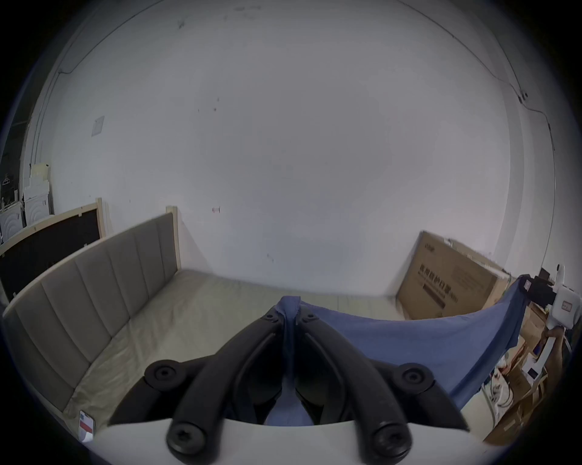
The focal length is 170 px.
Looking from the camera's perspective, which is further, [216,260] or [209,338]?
[216,260]

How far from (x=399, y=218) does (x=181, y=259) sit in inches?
54.34

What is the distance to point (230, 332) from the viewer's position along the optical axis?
1.988ft

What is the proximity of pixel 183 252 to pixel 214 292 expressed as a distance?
0.362 m

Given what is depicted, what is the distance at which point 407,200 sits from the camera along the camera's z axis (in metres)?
0.849

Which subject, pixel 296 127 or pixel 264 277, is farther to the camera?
pixel 264 277

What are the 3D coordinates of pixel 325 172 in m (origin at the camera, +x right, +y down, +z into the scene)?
(0.171, -0.306, 0.816)

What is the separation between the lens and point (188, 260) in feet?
3.191

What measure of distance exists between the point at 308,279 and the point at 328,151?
2.365 ft

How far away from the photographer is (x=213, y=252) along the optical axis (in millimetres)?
957

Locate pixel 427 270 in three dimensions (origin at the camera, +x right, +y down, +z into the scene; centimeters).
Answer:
(81.9, 22.2, 80.6)

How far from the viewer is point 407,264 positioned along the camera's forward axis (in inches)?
38.72

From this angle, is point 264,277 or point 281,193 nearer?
point 281,193

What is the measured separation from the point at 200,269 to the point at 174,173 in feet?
2.004

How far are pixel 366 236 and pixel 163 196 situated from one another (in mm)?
1224

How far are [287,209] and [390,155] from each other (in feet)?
2.112

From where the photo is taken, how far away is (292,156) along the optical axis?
0.794 m

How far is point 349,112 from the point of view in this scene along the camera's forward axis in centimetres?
71.0

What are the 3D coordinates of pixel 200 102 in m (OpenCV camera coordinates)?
(-0.499, -0.719, 0.680)

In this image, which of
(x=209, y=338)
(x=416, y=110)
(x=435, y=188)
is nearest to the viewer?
(x=209, y=338)

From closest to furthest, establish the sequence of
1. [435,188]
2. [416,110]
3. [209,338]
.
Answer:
[209,338] < [416,110] < [435,188]

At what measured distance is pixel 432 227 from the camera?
898mm

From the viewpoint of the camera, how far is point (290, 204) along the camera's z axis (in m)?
0.870
